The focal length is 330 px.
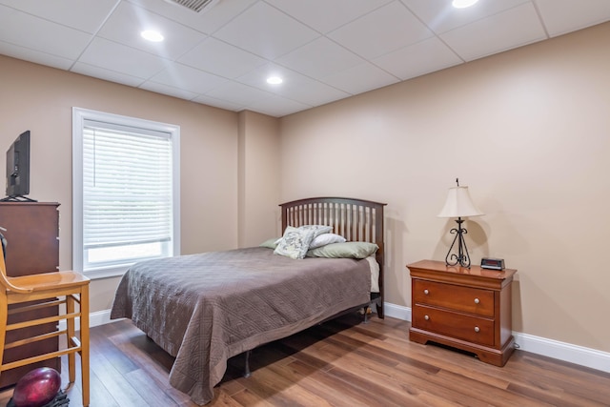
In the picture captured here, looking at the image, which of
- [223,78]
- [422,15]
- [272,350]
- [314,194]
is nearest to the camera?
[422,15]

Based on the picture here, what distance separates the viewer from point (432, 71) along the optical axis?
3301 mm

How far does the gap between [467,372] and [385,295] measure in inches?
51.9

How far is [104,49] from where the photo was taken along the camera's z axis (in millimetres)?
2756

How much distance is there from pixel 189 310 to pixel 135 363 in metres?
0.86

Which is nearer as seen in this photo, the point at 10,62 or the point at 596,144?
the point at 596,144

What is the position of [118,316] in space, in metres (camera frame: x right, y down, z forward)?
(-1.73, 1.05, 3.02)

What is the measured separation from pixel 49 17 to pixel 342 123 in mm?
2945

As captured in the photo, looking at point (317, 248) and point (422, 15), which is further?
point (317, 248)

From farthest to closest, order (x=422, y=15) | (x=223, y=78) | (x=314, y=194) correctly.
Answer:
(x=314, y=194), (x=223, y=78), (x=422, y=15)

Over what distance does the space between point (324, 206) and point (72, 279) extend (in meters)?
2.83

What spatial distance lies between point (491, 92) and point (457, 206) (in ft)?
3.67

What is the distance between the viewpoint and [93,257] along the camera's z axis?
343 cm

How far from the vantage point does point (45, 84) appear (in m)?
3.08

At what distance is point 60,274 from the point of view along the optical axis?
2182mm

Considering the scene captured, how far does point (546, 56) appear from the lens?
2.67 metres

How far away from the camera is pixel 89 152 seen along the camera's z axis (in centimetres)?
338

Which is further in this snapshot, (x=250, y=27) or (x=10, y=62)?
(x=10, y=62)

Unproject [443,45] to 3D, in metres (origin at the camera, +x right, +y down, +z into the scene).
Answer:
(1.17, -1.34, 2.75)

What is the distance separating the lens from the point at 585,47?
2.51 metres

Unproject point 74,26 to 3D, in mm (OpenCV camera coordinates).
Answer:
(-1712, -1319, 2418)

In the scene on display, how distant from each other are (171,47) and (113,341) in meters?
2.65

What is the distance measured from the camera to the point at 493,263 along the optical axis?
8.87 feet
